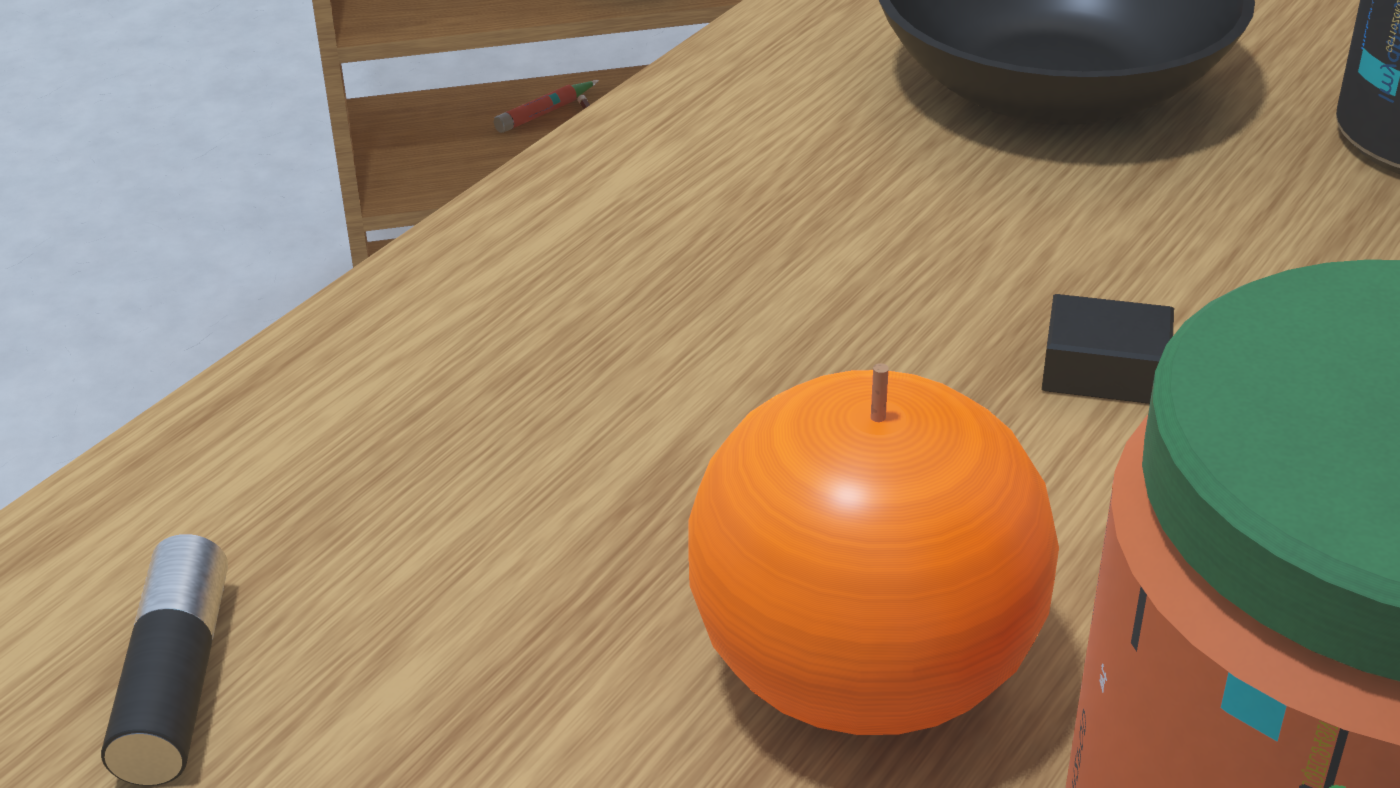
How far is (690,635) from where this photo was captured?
13.84 inches

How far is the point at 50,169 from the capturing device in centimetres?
227.4

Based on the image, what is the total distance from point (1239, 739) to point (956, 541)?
0.071 m

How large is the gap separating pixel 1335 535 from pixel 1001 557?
85 millimetres

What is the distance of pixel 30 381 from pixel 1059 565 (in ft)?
5.725

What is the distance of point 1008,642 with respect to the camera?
0.306 metres

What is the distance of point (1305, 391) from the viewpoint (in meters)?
0.241

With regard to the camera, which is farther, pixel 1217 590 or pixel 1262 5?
pixel 1262 5

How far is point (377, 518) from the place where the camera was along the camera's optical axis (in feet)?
1.244

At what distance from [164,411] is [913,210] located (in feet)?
0.613

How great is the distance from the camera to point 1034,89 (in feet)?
1.543

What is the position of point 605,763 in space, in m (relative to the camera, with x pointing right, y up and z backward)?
(-0.016, -0.064, -0.327)

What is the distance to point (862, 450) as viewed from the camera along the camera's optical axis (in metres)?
0.302

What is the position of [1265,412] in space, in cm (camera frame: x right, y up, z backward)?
(7.2, -0.2, -23.8)

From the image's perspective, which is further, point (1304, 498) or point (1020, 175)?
point (1020, 175)

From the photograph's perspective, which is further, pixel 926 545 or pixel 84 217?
pixel 84 217

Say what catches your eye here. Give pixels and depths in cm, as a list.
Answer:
- block [1105, 347]: 40.0 cm

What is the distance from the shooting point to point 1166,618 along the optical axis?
237 millimetres
